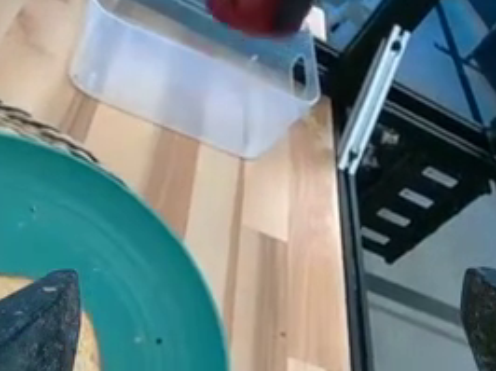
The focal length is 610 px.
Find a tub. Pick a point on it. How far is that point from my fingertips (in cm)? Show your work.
Where the fingertips would meet: at (274, 297), depth ≈ 11.0 cm
Tub: at (196, 66), depth ≈ 45.4 cm
Ahead = object depth - fingertip depth = 45.4 - 11.0 = 34.4 cm
Right of the fingertips ≈ -2.6 cm
Down from the fingertips ≈ -11.4 cm
Straight-line distance = sqrt(ahead^2 + right^2 + down^2) = sqrt(34.4^2 + (-2.6)^2 + (-11.4)^2) = 36.3 cm
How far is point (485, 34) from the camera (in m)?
3.571
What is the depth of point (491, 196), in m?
2.693
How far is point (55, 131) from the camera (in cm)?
43.6
